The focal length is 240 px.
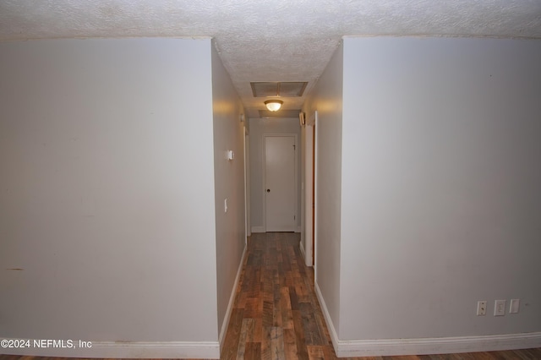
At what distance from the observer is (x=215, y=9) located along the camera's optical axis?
4.55 ft

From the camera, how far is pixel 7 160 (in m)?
1.75

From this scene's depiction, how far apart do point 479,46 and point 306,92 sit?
174 centimetres

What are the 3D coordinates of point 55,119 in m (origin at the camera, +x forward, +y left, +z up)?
(1.72, 1.53, 0.43)

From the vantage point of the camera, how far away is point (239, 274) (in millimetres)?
3074

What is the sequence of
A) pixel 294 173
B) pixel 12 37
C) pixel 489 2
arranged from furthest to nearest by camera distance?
pixel 294 173 → pixel 12 37 → pixel 489 2

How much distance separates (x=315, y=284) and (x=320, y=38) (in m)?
2.45

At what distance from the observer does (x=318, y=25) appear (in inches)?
60.9

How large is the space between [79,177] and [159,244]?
0.75 meters

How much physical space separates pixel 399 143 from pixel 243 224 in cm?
254

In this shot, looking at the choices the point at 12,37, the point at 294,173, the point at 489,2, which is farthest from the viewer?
the point at 294,173

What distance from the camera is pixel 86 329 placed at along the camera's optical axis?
5.97 feet

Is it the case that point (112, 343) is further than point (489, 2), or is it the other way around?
point (112, 343)

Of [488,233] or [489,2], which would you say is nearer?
[489,2]

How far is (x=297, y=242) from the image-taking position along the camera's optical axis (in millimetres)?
4516

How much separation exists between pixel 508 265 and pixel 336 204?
1355 mm

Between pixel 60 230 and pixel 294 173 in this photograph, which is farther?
pixel 294 173

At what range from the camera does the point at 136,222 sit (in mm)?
1764

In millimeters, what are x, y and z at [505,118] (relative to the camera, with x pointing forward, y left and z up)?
(1739, -1697, 442)

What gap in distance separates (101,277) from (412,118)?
8.33 ft

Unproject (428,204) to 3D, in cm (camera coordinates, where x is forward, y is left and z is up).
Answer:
(176, -116, -18)

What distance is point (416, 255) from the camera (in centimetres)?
179

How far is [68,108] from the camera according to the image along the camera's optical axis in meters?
1.71
